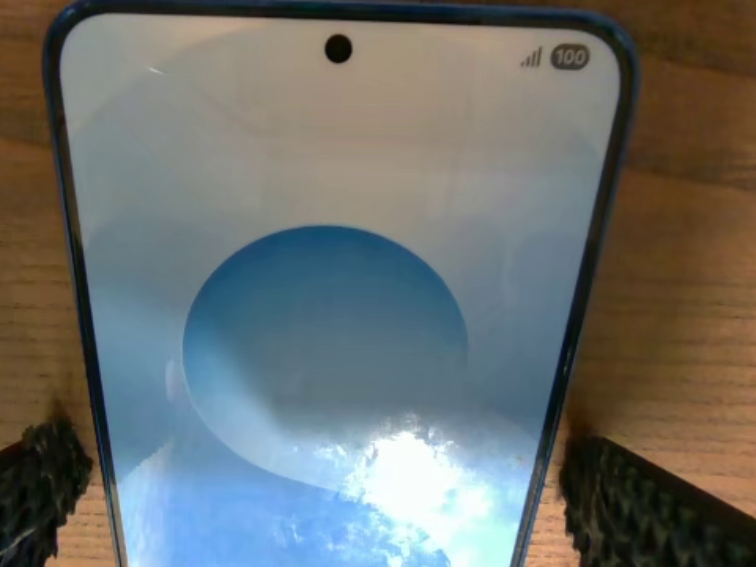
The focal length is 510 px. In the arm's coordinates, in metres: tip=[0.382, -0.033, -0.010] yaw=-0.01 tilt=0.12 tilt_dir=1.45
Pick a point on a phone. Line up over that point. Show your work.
Phone: at (339, 159)
Going straight down, the gripper lands at: (316, 465)
Error right in the image ≈ 0.002 m
Error up in the image ≈ 0.056 m
Image right, in the arm's axes = (cos(yaw), sin(yaw)) = (cos(-0.01), sin(-0.01)) = (1.000, -0.010)
Image up, in the arm's axes = (-sin(yaw), cos(yaw)) = (0.010, 1.000)
Move = error right × image right + error up × image up = 0.002 × (1.000, -0.010) + 0.056 × (0.010, 1.000) = (0.003, 0.056) m
New position = tip + move = (0.382, -0.033) + (0.003, 0.056) = (0.385, 0.023) m
Distance to move = √(0.003² + 0.056²) = 0.056 m
Lined up already (within 0.02 m)? 0.056 ≥ 0.02, so no
